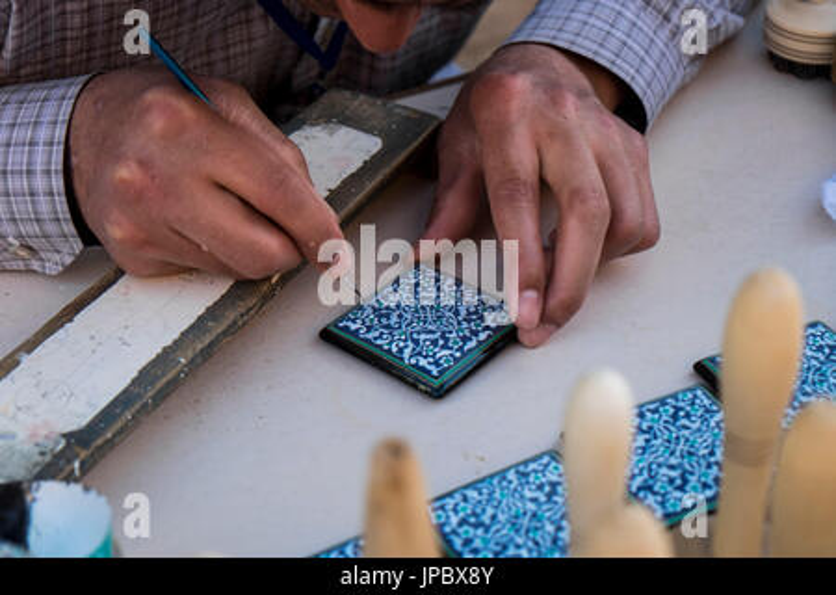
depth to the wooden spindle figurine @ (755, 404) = 497 millimetres
